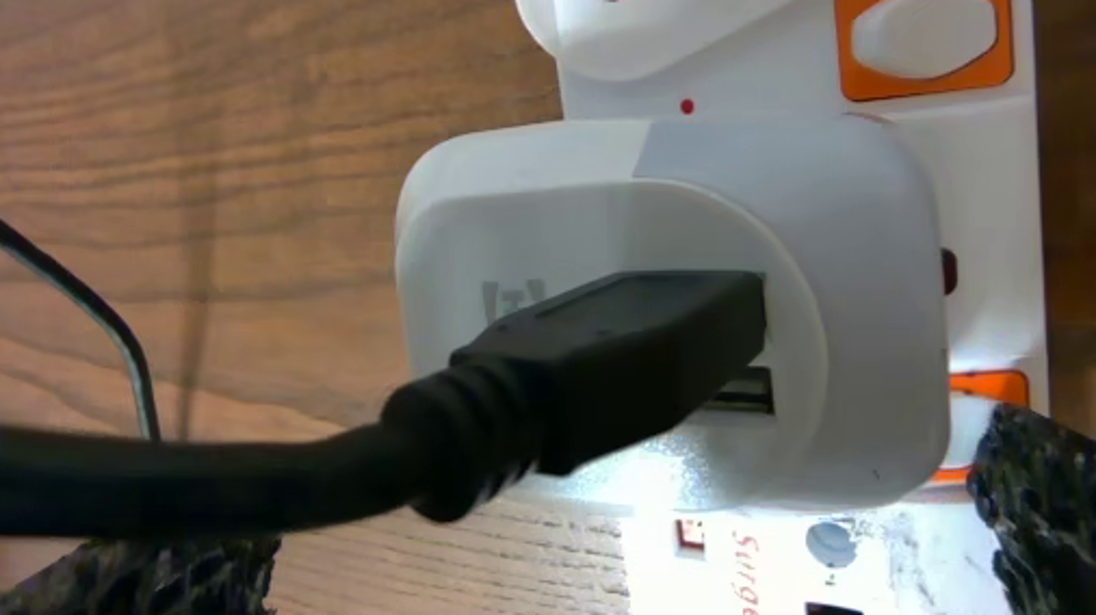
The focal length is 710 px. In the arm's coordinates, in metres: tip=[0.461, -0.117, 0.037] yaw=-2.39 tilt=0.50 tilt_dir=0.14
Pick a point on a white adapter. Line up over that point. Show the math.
White adapter: pixel (544, 206)
Spot straight below the gripper: (596, 490)
Gap right in the image ≈ -0.001 m
Gap up in the image ≈ 0.039 m
Image right, in the arm's axes = (cos(yaw), sin(yaw)) = (cos(-2.39), sin(-2.39)) = (-0.731, -0.683)
Image up, in the arm's axes = (-sin(yaw), cos(yaw)) = (0.683, -0.731)
Move = gap right · image right + gap up · image up = -0.001 · (-0.731, -0.683) + 0.039 · (0.683, -0.731) = (0.027, -0.028) m
Goal = tip + move = (0.461, -0.117) + (0.027, -0.028) = (0.488, -0.145) m
Distance to move = √(0.027² + (-0.028)²) = 0.039 m
Lined up already (within 0.02 m)? 0.039 ≥ 0.02, so no
